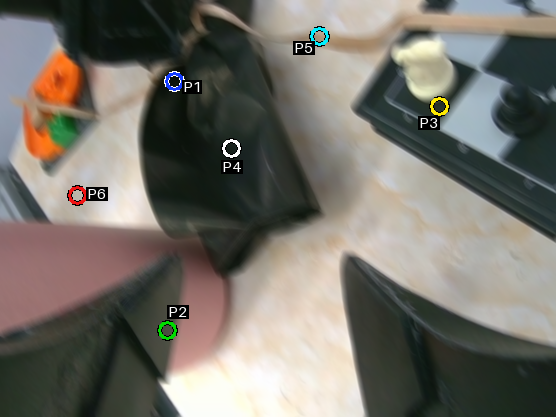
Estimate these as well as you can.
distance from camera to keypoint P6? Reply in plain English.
That's 48.3 centimetres.
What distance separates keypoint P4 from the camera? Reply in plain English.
Estimated at 25.7 centimetres.
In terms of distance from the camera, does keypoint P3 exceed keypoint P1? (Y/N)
N
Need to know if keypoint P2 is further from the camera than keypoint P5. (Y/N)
N
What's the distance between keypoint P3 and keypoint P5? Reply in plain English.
That's roughly 14.0 centimetres.
